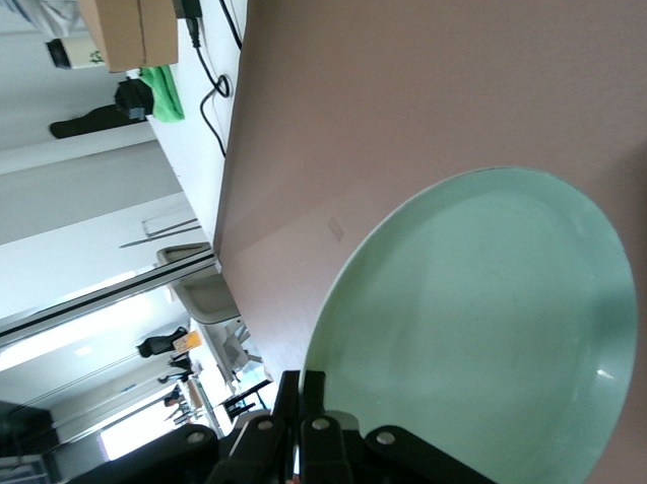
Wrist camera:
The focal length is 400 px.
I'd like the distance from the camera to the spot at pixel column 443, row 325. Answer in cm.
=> 17.7 centimetres
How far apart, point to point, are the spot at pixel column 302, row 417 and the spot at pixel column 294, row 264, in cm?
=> 51.6 centimetres
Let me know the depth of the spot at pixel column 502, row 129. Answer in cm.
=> 25.4 centimetres
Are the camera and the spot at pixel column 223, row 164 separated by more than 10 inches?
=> yes
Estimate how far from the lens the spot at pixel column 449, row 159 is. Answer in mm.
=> 300 millimetres
